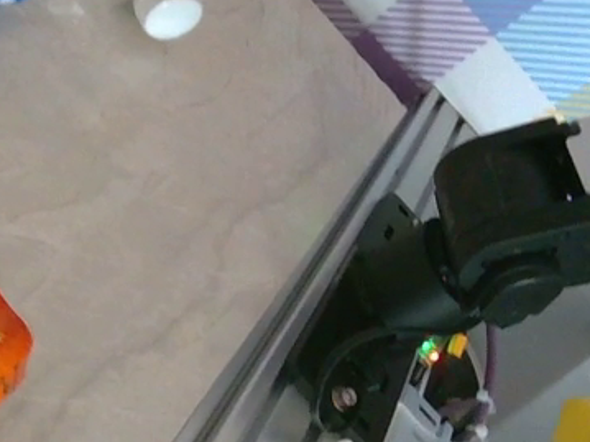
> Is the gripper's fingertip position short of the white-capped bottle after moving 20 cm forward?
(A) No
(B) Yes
B
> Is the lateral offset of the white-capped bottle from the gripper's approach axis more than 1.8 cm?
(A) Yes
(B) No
A
